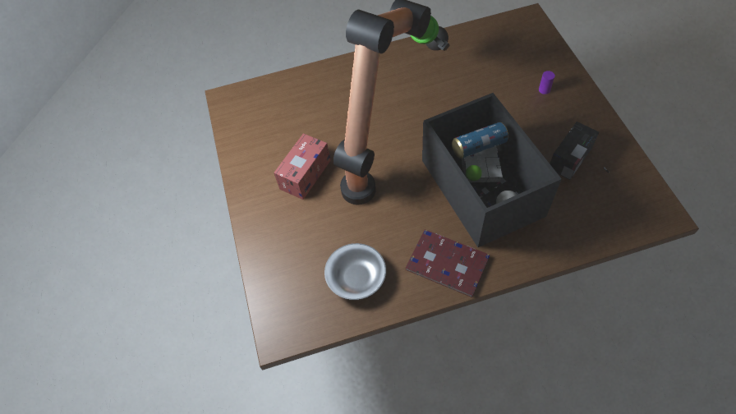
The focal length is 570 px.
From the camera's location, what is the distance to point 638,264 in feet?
7.246

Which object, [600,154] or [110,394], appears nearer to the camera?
[600,154]

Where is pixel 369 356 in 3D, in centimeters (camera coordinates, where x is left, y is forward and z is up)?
(-0.5, 208.8, -55.0)

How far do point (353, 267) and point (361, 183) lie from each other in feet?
0.708

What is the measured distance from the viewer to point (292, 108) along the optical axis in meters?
1.687

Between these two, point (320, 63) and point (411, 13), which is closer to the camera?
point (411, 13)

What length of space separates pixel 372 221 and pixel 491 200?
1.016ft

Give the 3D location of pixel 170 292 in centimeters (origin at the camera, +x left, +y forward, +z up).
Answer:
(79.4, 227.5, -34.2)

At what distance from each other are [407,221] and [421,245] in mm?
84

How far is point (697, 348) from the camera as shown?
79.74 inches

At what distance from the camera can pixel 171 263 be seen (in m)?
2.343

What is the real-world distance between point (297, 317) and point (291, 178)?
1.165ft

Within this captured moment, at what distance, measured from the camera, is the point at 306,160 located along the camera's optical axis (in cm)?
148.3

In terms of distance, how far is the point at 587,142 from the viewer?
1467 millimetres

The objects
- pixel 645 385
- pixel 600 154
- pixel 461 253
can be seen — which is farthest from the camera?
pixel 645 385

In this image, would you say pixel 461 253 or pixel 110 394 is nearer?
pixel 461 253

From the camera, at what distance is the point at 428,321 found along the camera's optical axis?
7.028ft

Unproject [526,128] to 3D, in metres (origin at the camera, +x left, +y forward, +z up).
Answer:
(-0.445, 1.592, 0.221)

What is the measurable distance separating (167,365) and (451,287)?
1.285 metres

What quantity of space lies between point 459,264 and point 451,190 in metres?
0.190

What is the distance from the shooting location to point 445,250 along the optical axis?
1397 mm

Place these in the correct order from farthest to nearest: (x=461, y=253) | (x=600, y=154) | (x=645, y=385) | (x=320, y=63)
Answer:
(x=645, y=385), (x=320, y=63), (x=600, y=154), (x=461, y=253)

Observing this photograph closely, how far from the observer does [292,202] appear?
1.514 meters
